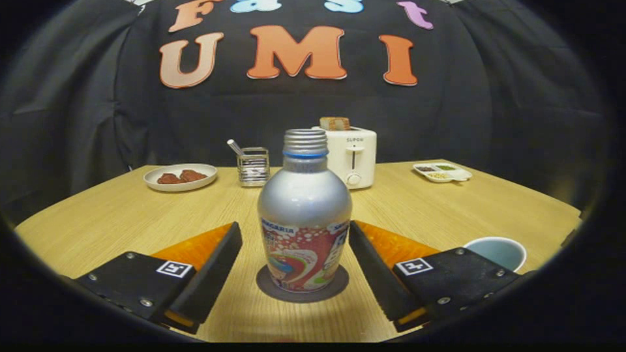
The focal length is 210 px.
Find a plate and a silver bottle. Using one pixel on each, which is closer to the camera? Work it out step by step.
Plate: at (203, 168), depth ≈ 54.7 cm
Silver bottle: at (304, 206), depth ≈ 11.8 cm
Compare the depths: 11.8 < 54.7
Answer: silver bottle
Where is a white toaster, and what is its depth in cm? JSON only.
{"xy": [351, 158], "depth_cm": 38.6}
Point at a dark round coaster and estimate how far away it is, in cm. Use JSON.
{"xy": [333, 289], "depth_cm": 15.2}
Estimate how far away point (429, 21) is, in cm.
56.6
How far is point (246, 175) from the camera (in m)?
0.450
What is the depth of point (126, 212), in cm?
29.2
